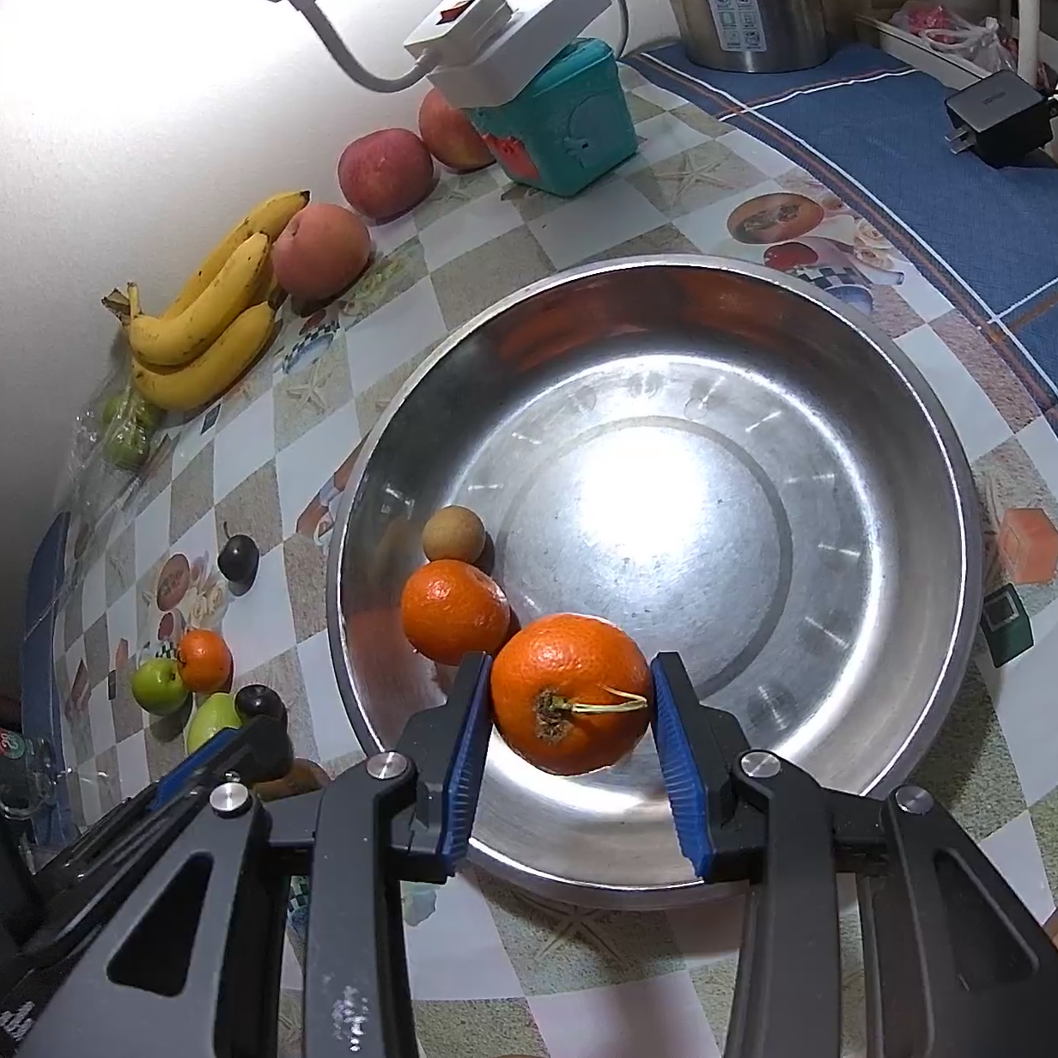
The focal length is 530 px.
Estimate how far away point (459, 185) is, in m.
0.327
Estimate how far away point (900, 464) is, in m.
0.151
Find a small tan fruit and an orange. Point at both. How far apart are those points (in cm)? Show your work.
Small tan fruit: pixel (456, 532), depth ≈ 19.9 cm
Orange: pixel (570, 679), depth ≈ 10.4 cm
Offset across the image ≈ 5.2 cm
Depth offset = 19.9 - 10.4 = 9.5 cm
Distance = √(offset across the image² + depth offset²) = √(5.2² + 9.5²) = 10.8 cm
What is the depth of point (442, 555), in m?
0.200
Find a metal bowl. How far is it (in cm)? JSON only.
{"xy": [690, 451], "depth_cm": 19.8}
